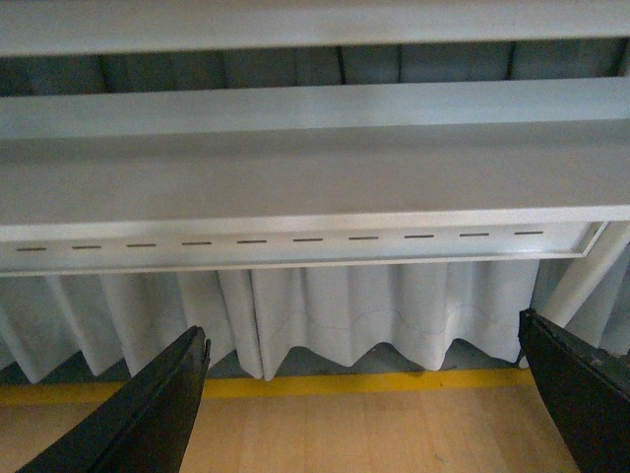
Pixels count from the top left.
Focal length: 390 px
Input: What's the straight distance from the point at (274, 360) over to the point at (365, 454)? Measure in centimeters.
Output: 22.6
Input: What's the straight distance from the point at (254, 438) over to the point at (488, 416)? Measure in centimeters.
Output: 43.0
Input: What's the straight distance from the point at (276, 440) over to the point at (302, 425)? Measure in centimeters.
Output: 5.5
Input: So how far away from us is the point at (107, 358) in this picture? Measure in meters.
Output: 0.754
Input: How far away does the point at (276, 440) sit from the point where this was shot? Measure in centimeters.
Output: 70.2
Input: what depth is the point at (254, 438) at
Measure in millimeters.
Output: 706
